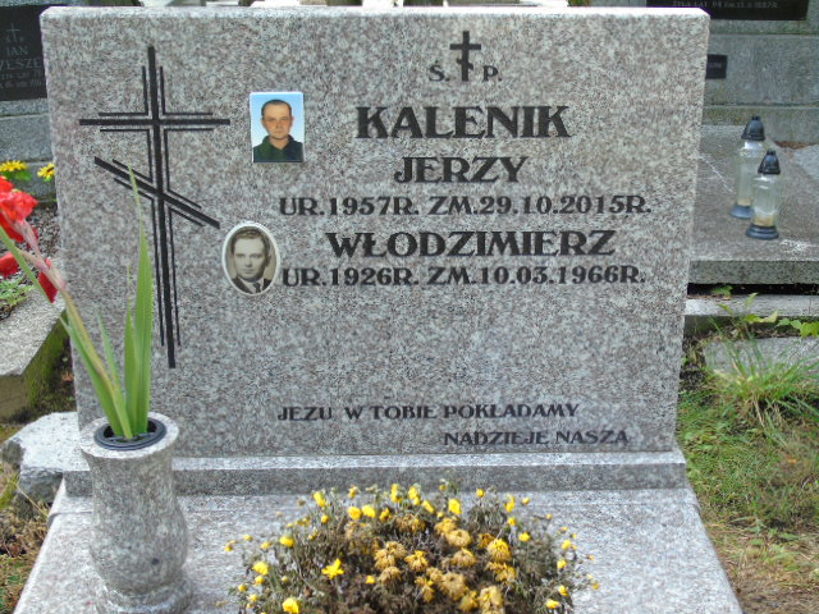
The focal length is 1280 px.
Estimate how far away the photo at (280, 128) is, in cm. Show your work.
Endpoints: (276, 92), (276, 163)
Actual size ≈ 10.9 cm
Size in the image = 163 - 92 = 71 px
Depth = focal length * actual size / size in the image = 1280 * 10.9 / 71 = 196.5 cm
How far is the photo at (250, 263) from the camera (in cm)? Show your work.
Endpoints: (250, 223), (250, 294)
Actual size ≈ 11.1 cm
Size in the image = 294 - 223 = 71 px
Depth = focal length * actual size / size in the image = 1280 * 11.1 / 71 = 200.1 cm
